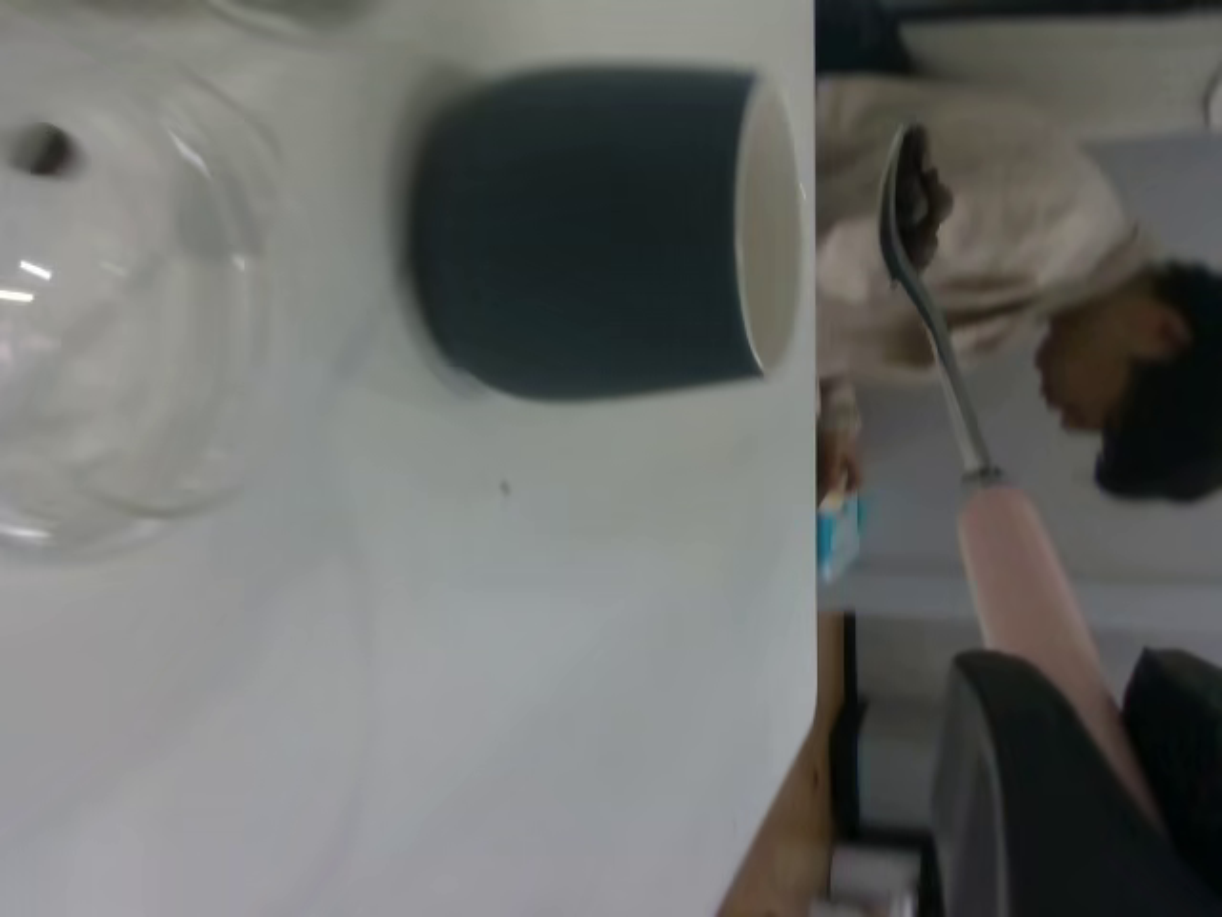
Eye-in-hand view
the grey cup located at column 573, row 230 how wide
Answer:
Looks like 11.1 centimetres.
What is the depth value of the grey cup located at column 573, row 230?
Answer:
The grey cup located at column 573, row 230 sits about 28.3 centimetres away.
